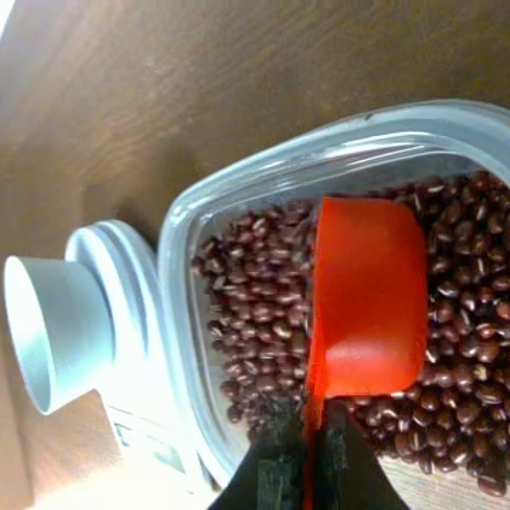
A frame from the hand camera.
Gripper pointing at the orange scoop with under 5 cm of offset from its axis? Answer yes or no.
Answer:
Yes
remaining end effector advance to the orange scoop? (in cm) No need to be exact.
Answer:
3 cm
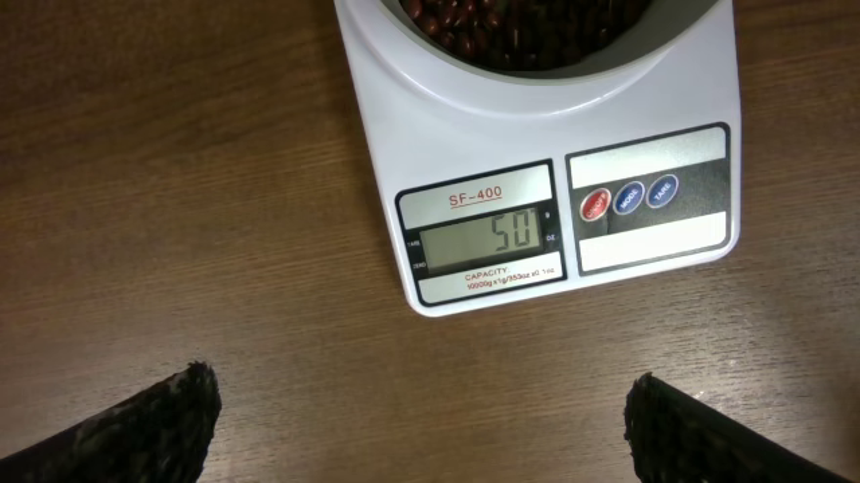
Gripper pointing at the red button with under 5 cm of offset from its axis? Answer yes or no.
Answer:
No
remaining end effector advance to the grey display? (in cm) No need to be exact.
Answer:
10 cm
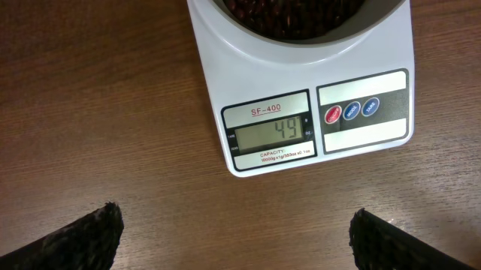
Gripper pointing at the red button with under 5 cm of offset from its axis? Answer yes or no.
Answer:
No
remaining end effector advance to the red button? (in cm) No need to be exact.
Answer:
11 cm
